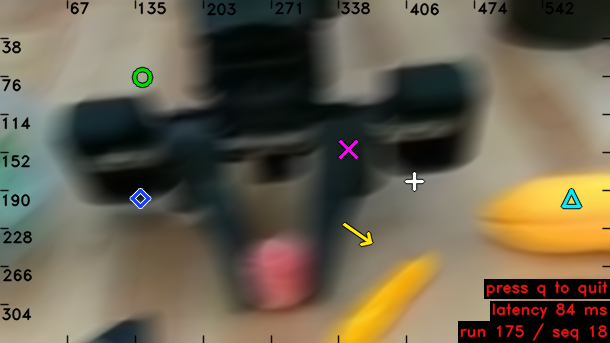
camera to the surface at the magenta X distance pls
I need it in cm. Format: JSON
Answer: {"result_cm": 33.0}
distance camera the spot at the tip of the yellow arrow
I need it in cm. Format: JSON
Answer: {"result_cm": 35.5}
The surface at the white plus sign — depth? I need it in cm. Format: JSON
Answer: {"result_cm": 39.7}
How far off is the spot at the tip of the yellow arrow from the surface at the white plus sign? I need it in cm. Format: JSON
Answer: {"result_cm": 5.7}
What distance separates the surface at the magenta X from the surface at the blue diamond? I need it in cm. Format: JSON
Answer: {"result_cm": 11.1}
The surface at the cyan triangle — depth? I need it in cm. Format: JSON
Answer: {"result_cm": 33.3}
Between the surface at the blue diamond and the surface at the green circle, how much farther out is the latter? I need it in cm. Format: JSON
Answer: {"result_cm": 14.5}
